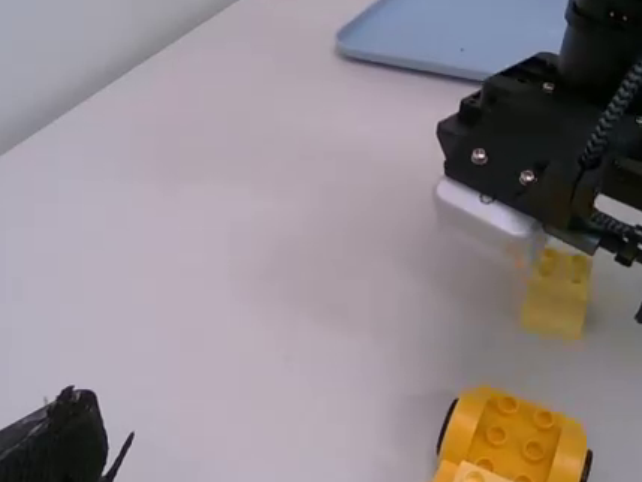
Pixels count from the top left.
In the approach direction, what's the distance between the fingertips and the light yellow block at (558, 283)? [centimetres] No need to be exact.
~19 cm

is the light yellow block at (558, 283) on the gripper's right side
Reply YES or NO.
YES

